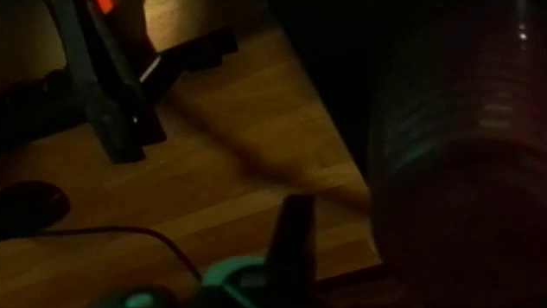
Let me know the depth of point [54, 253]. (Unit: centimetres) Point [54, 253] sits about 193.4 cm away.
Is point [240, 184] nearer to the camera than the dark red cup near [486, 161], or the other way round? The dark red cup near [486, 161], it seems.
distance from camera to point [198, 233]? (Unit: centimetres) Approximately 157.6 cm.
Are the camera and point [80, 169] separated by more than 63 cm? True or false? true
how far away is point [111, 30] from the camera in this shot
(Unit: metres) 0.316 m.
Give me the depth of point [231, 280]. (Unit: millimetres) Looks like 117 mm.
